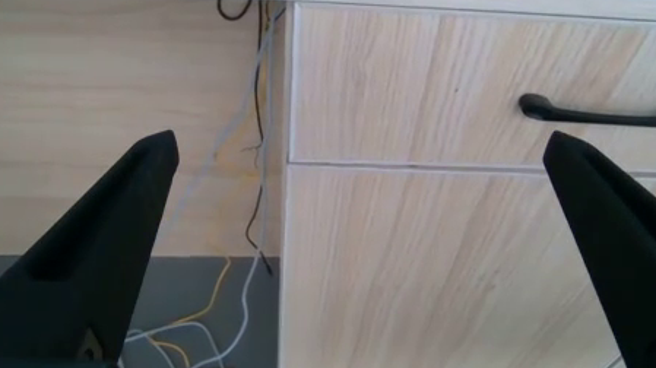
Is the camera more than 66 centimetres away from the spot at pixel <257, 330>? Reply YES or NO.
YES
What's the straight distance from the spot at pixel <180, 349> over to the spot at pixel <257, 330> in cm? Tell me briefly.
roughly 18 centimetres
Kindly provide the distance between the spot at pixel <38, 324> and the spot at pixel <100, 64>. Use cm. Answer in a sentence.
It's about 91 centimetres.
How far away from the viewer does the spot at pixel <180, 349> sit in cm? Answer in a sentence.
The camera is 112 centimetres from the spot at pixel <180, 349>.
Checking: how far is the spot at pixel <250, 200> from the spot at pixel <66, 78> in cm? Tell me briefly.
About 45 centimetres apart.
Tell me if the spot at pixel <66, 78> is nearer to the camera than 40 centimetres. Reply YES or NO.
NO
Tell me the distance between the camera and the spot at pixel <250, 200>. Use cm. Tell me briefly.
Roughly 113 centimetres.
